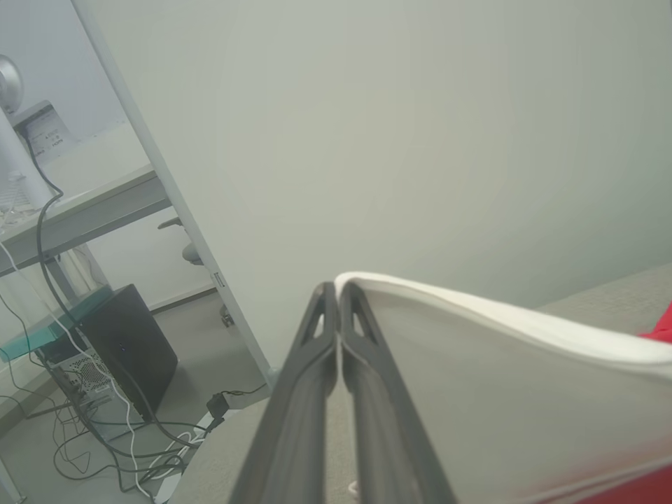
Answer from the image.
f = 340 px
- Distance of pixel 218,105 relative to the computer tower at 120,343? In cm, please. Round it.
- 110 cm.
- Which would the camera see as farther away: the computer tower at 120,343 or pixel 95,474?
- The computer tower at 120,343.
- Please report the distance between the lens and pixel 285,311. In cm, please. Round it.
- 73 cm.
- So how far away from us is pixel 218,105 in this picture? In cm, please. Round it.
- 62 cm.
- Of the two, pixel 273,300 and pixel 621,313, which one is farther back?
- Pixel 273,300.
